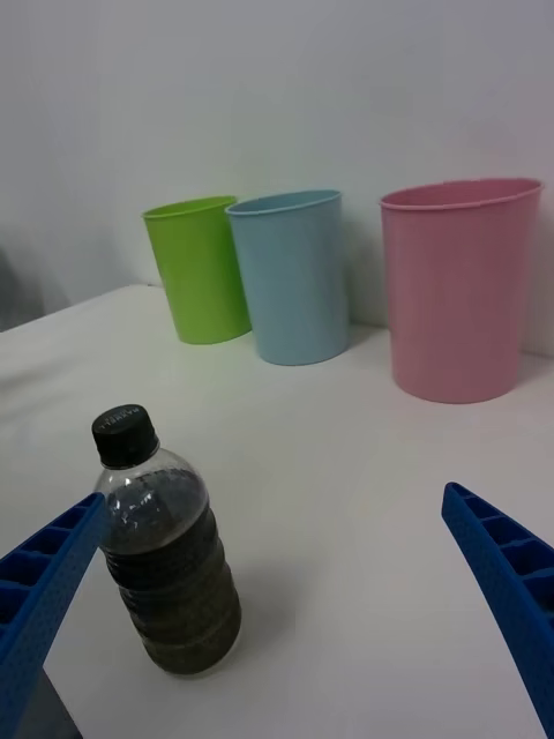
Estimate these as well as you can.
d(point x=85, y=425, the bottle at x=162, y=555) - 0.405 m
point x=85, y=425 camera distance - 0.602 m
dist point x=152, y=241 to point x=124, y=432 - 0.581 m
